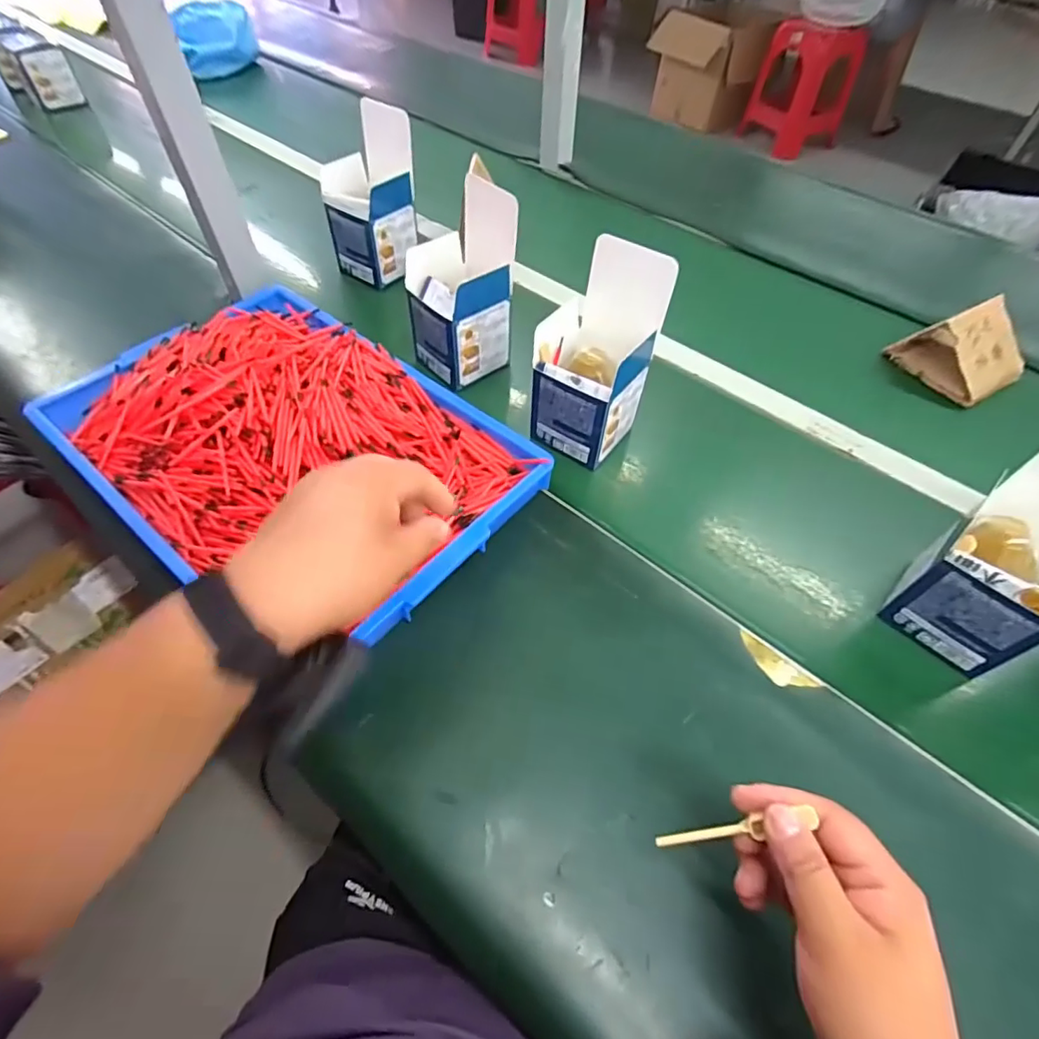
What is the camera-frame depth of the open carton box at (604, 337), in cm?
51.0
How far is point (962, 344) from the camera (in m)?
0.579
